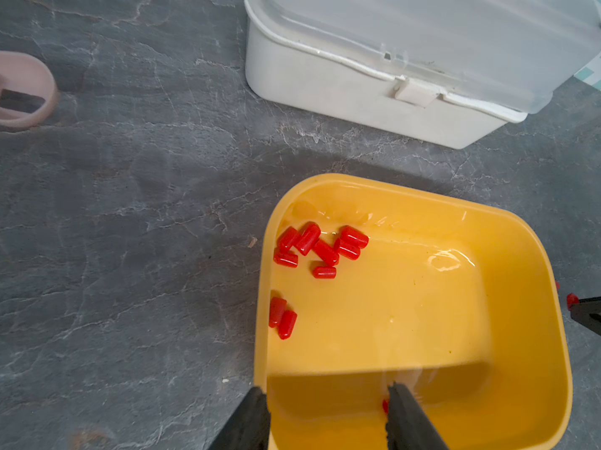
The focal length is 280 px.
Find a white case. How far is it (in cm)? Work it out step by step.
Pixel: (352, 96)
Edge pixels: (245, 74), (573, 74)
Size in pixels = 573 − 245 = 328 px
Actual size ≈ 25.8 cm
Depth = focal length × actual size ÷ size in pixels = 280 × 25.8 ÷ 328 = 22.0 cm
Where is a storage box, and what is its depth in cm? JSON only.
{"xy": [396, 313], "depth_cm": 24.2}
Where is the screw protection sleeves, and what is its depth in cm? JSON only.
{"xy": [325, 252], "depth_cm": 22.1}
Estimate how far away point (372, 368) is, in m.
0.22
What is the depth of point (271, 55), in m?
0.19
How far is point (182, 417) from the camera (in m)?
0.17
